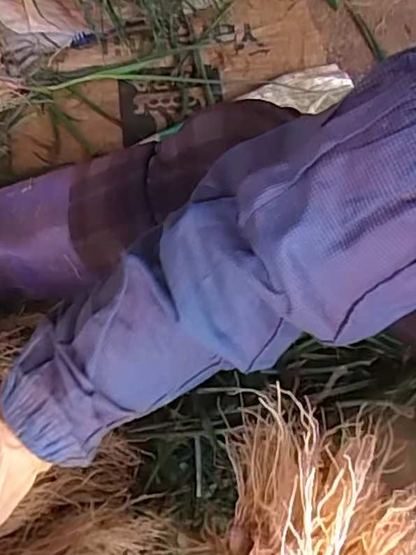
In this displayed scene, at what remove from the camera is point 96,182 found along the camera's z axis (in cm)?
52.5

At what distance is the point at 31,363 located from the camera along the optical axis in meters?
0.306

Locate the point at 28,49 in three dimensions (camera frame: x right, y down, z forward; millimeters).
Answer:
(-283, -360, 820)

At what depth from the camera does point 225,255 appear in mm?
269

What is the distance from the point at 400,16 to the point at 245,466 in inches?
34.57

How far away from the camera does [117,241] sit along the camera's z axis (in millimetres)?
500

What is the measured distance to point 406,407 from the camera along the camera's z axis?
0.597m

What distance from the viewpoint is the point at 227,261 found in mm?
270

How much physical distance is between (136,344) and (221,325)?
0.155ft

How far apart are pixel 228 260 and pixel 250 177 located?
0.042 m

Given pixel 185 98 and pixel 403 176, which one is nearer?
pixel 403 176

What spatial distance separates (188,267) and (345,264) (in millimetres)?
77

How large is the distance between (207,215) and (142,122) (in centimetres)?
58.2

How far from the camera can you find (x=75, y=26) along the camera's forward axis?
0.830 m

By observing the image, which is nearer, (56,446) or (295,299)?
(295,299)

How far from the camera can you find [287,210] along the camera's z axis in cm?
25.4

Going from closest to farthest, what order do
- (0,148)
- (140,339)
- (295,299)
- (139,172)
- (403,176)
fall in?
(403,176)
(295,299)
(140,339)
(139,172)
(0,148)

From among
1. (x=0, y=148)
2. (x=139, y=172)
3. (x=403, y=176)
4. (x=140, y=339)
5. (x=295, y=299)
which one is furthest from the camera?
(x=0, y=148)

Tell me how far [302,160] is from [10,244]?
400 millimetres

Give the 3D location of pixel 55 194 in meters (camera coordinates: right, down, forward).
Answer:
(-0.158, -0.086, 0.552)

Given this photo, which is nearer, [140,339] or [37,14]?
[140,339]

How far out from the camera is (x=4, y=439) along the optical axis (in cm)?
30.0

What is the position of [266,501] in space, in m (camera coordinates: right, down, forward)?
(0.032, 0.123, 0.314)
